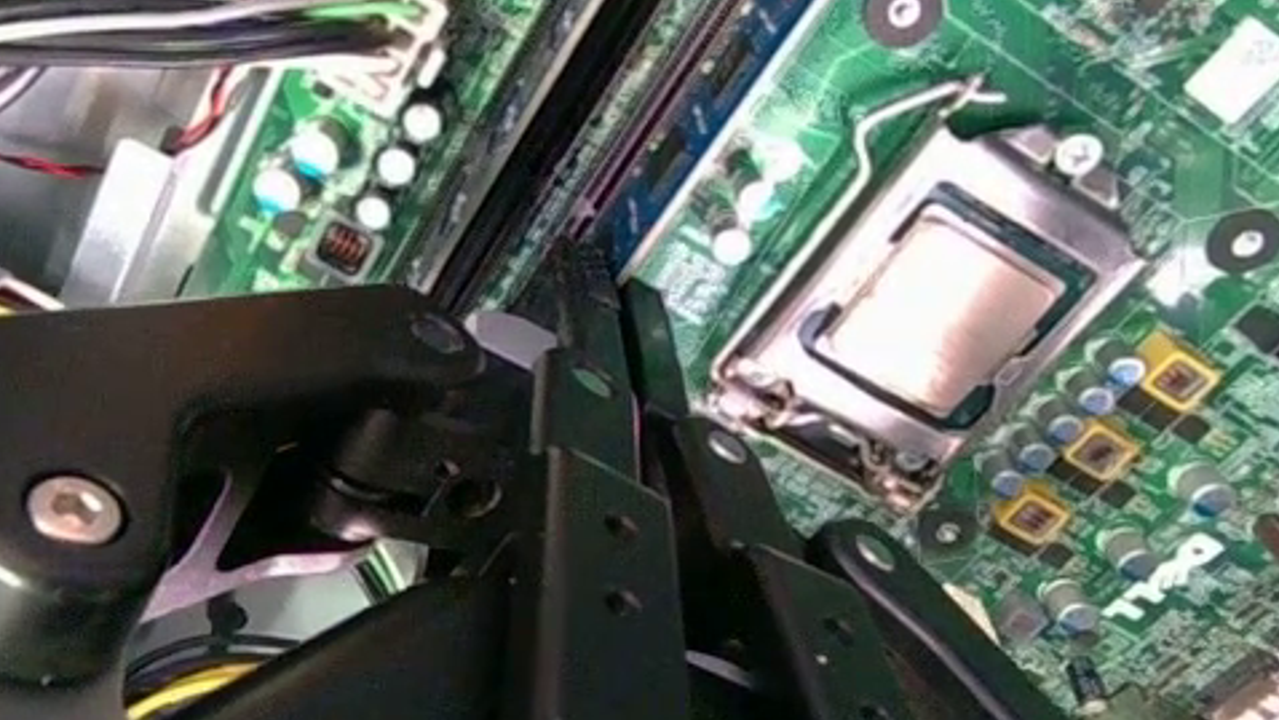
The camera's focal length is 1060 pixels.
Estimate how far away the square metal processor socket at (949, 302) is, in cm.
18.3
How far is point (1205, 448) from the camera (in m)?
0.201
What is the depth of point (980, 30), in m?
0.165
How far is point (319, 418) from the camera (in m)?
0.107
